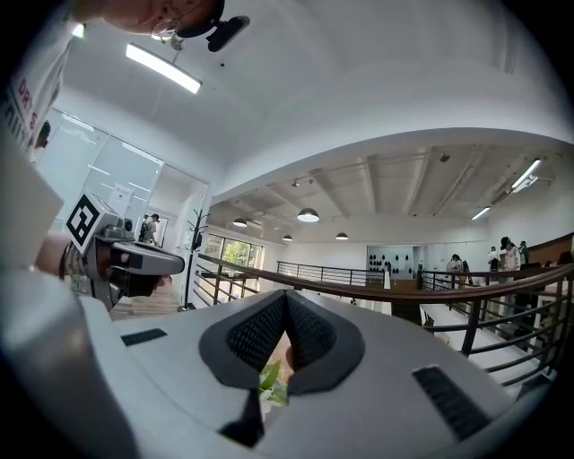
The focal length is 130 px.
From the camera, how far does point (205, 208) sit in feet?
7.56

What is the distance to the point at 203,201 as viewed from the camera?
7.447ft

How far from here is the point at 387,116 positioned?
2.782 feet

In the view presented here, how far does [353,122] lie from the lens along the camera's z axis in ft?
3.44

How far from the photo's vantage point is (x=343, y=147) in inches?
41.92

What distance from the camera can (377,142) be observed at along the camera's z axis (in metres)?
0.92
